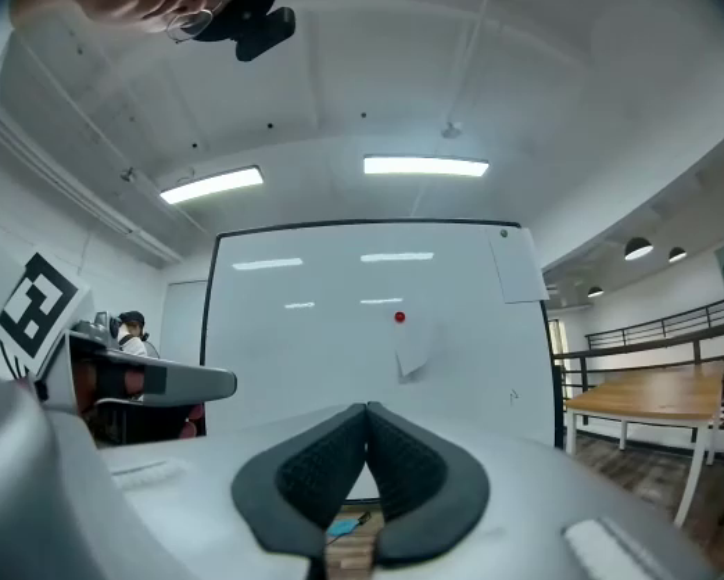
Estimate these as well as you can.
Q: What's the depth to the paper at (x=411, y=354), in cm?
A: Around 56.5cm
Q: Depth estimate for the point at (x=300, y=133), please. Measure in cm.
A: Around 196.5cm
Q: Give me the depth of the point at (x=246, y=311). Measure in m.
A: Around 0.605m
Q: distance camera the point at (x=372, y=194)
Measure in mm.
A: Around 2567mm
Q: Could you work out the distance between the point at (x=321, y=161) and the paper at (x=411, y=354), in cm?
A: Around 236.4cm
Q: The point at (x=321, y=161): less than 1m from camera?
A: Nope
